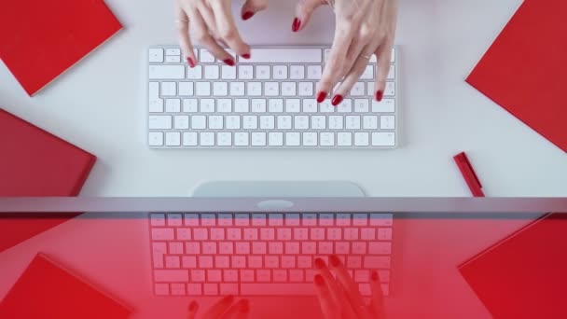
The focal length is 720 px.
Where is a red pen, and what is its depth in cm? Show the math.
Location: (469, 174)
Endpoints: (458, 154), (480, 196)
Span in the image = √((480 − 458)² + (196 − 154)²) = 47 px
True span ≈ 5.3 cm
Depth = focal length × true span / span in the image = 720 × 5.3 / 47 = 81.2 cm
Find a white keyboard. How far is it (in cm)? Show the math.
Location: (265, 103)
Endpoints: (149, 95), (397, 110)
Span in the image = √((397 − 149)² + (110 − 95)²) = 248 px
True span ≈ 27.8 cm
Depth = focal length × true span / span in the image = 720 × 27.8 / 248 = 80.7 cm
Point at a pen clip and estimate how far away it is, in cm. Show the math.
Location: (469, 167)
Endpoints: (460, 154), (481, 187)
Span in the image = √((481 − 460)² + (187 − 154)²) = 39 px
True span ≈ 4.4 cm
Depth = focal length × true span / span in the image = 720 × 4.4 / 39 = 81.2 cm
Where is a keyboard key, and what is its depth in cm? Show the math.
Location: (285, 56)
Endpoints: (244, 61), (321, 55)
Span in the image = √((321 − 244)² + (61 − 55)²) = 77 px
True span ≈ 8.6 cm
Depth = focal length × true span / span in the image = 720 × 8.6 / 77 = 80.4 cm
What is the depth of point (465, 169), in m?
0.804
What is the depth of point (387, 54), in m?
0.782
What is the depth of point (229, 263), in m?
0.764
